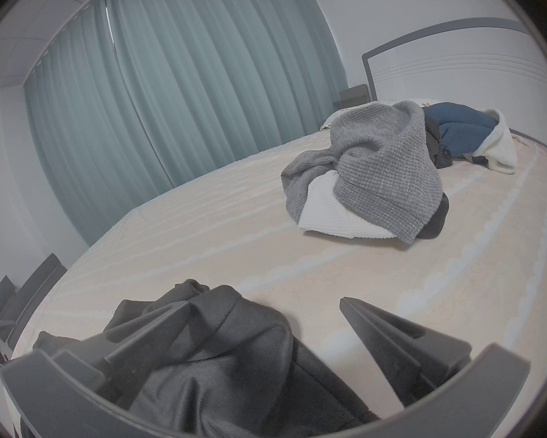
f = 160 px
Distance of the surface at (242, 278) from the lens?
[A] 0.363 m [B] 0.167 m

B

Distance of the surface at (299, 279) from the lens?
[A] 0.083 m [B] 0.260 m [C] 0.461 m [D] 0.147 m

D

Distance of the surface at (361, 293) from the lens?
[A] 0.116 m [B] 0.202 m

A

Distance of the surface at (268, 142) from the lens?
[A] 1.237 m [B] 0.739 m

A

Distance of the surface at (347, 265) from the lens?
[A] 0.217 m [B] 0.512 m [C] 0.334 m [D] 0.142 m

D

Distance of the surface at (200, 100) from the lens?
[A] 0.494 m [B] 0.249 m [C] 0.980 m

C

